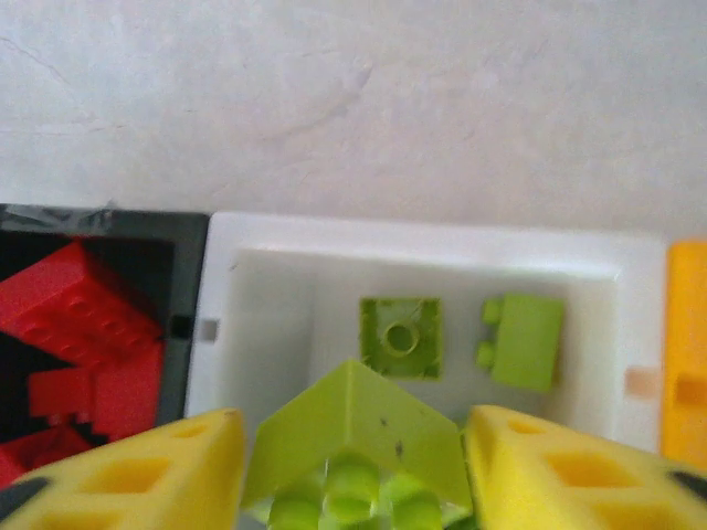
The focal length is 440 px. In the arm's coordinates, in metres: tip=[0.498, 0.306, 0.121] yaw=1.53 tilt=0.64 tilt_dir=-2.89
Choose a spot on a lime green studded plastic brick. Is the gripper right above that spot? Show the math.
Lime green studded plastic brick: pixel (351, 424)
Where the gripper would land: (355, 430)
Gap right in the image ≈ 0.004 m
Gap up in the image ≈ 0.005 m
Image right, in the arm's axes = (cos(yaw), sin(yaw)) = (cos(1.53), sin(1.53)) = (0.041, 0.999)
Image up, in the arm's axes = (-sin(yaw), cos(yaw)) = (-0.999, 0.041)
Move = gap right × image right + gap up × image up = 0.004 × (0.041, 0.999) + 0.005 × (-0.999, 0.041) = (-0.005, 0.004) m
Target = tip + move = (0.498, 0.306) + (-0.005, 0.004) = (0.493, 0.310) m
Distance to move = √((-0.005)² + 0.004²) = 0.006 m
Lined up (within 0.02 m)? 0.006 < 0.02, so yes
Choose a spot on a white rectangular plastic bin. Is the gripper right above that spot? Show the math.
White rectangular plastic bin: pixel (431, 234)
Where the gripper would land: (355, 430)
Gap right in the image ≈ 0.017 m
Gap up in the image ≈ 0.047 m
Image right, in the arm's axes = (cos(yaw), sin(yaw)) = (cos(1.53), sin(1.53)) = (0.041, 0.999)
Image up, in the arm's axes = (-sin(yaw), cos(yaw)) = (-0.999, 0.041)
Move = gap right × image right + gap up × image up = 0.017 × (0.041, 0.999) + 0.047 × (-0.999, 0.041) = (-0.046, 0.019) m
Target = tip + move = (0.498, 0.306) + (-0.046, 0.019) = (0.452, 0.325) m
Distance to move = √((-0.046)² + 0.019²) = 0.050 m
Lined up (within 0.02 m)? 0.050 ≥ 0.02, so no
